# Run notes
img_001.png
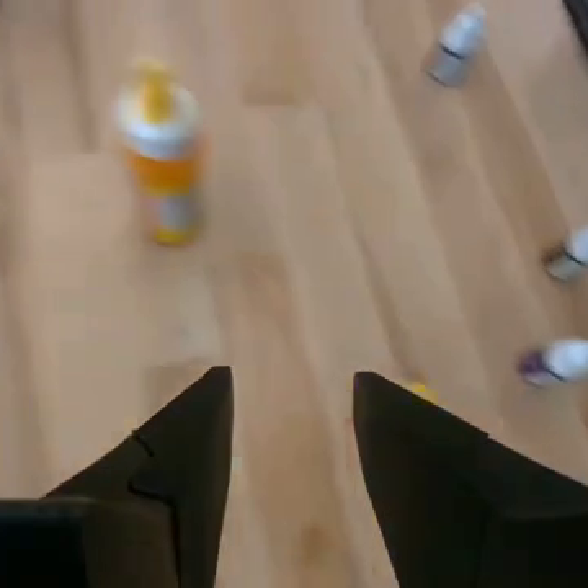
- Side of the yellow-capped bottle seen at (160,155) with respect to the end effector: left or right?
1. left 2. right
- 1.
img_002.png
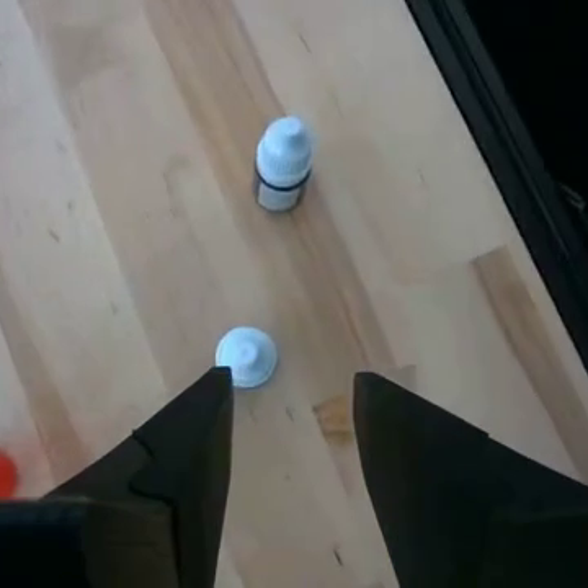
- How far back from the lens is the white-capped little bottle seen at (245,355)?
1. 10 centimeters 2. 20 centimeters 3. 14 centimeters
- 3.
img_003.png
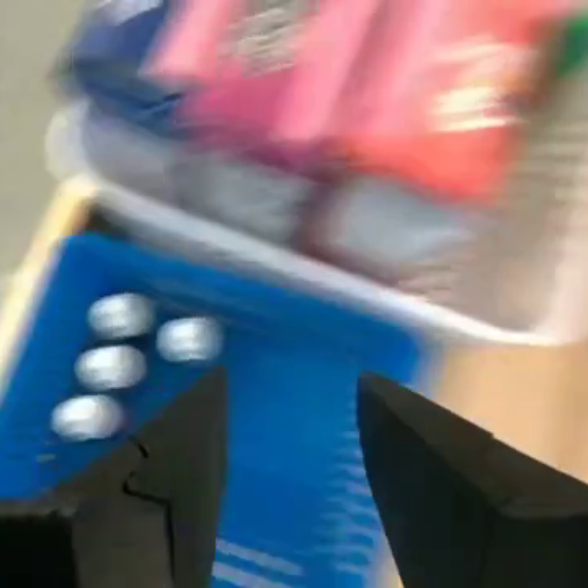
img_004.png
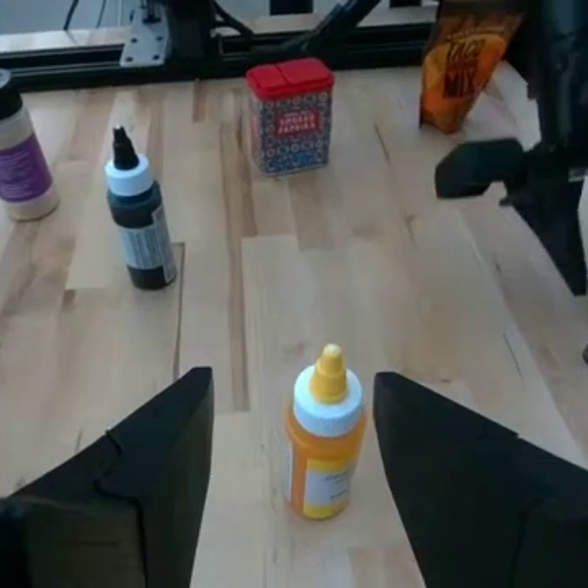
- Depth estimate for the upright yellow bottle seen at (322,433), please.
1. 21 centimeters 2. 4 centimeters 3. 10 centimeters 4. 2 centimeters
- 1.
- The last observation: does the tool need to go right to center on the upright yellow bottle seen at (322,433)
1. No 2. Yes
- 2.
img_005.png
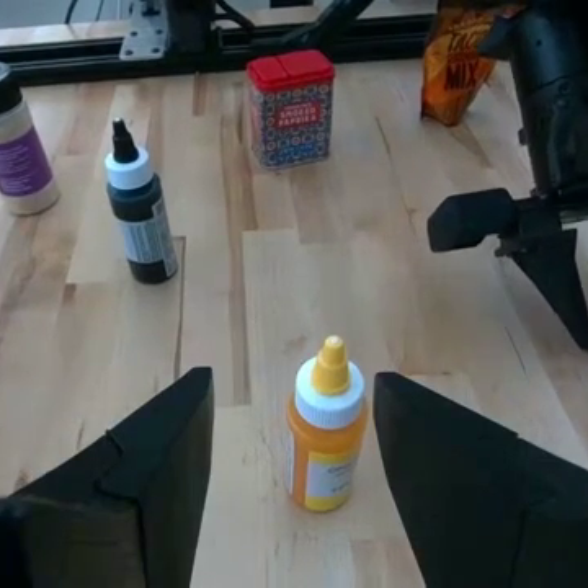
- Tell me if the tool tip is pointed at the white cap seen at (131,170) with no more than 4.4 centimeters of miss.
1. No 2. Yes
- 1.
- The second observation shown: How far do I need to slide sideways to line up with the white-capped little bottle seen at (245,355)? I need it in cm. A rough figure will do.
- 1 centimeter to the left.
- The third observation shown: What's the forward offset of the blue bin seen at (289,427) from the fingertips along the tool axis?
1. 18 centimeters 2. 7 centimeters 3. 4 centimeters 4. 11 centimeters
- 4.
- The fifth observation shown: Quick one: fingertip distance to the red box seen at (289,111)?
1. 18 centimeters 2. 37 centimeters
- 2.
